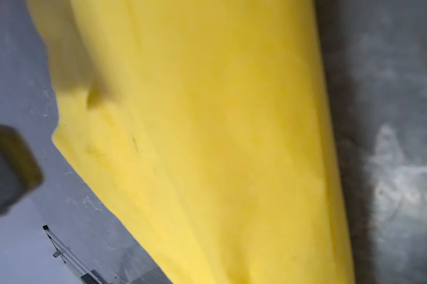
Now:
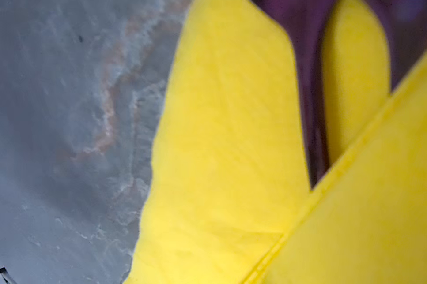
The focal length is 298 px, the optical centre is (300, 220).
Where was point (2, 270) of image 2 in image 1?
[45, 227]
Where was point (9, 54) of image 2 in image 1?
out of view
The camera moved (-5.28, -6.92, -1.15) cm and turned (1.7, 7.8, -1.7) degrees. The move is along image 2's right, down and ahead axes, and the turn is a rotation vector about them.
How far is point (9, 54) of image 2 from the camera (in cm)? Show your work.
Match in image 1: out of view, so can't triangulate
Depth by eye ≈ 12.7 cm
